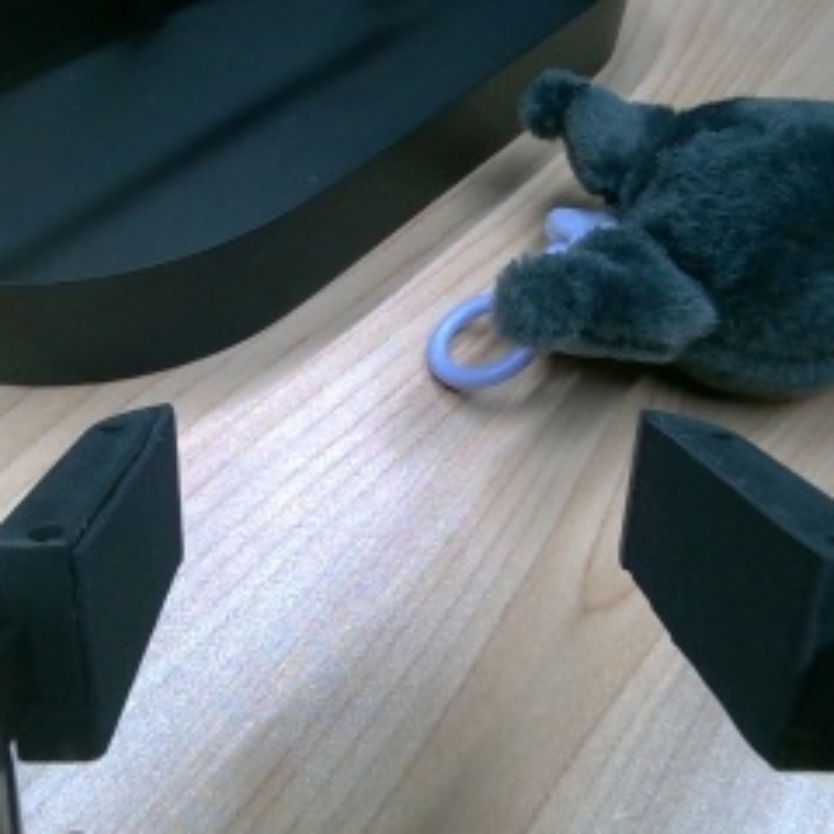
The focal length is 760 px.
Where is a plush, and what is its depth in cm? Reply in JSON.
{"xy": [752, 276], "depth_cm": 13.9}
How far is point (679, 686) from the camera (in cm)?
12.9
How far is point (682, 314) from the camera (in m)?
0.14
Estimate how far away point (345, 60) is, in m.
0.26
